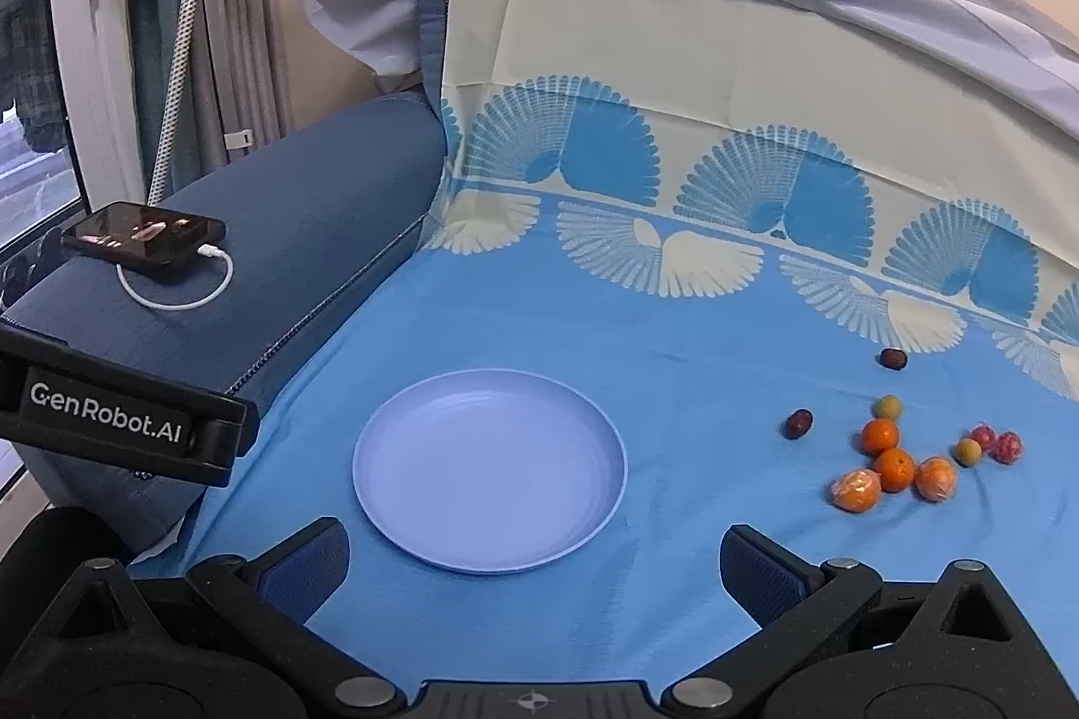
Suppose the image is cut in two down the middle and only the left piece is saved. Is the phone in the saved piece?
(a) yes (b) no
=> (a) yes
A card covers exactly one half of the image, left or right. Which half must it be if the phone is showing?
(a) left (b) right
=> (b) right
